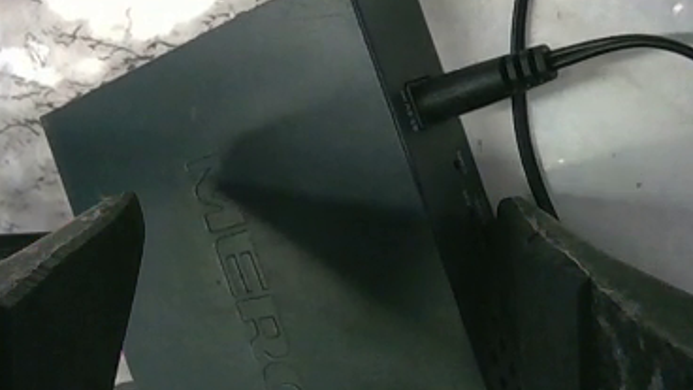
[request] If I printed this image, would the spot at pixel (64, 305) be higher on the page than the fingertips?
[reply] No.
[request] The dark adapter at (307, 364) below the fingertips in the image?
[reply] Yes.
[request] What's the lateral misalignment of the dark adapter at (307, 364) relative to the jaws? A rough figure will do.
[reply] 2 mm to the left.
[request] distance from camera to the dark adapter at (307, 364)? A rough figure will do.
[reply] 157 mm.
